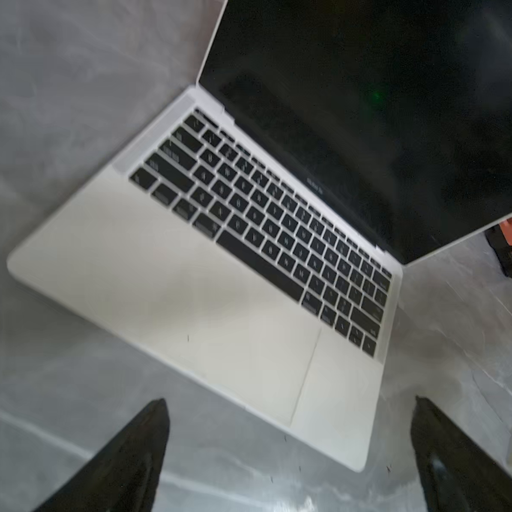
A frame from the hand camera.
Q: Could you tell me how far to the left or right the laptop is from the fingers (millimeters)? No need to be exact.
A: Right 72 mm
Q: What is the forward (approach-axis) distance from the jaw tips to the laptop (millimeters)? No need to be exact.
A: ~214 mm
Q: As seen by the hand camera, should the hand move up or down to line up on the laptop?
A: Up
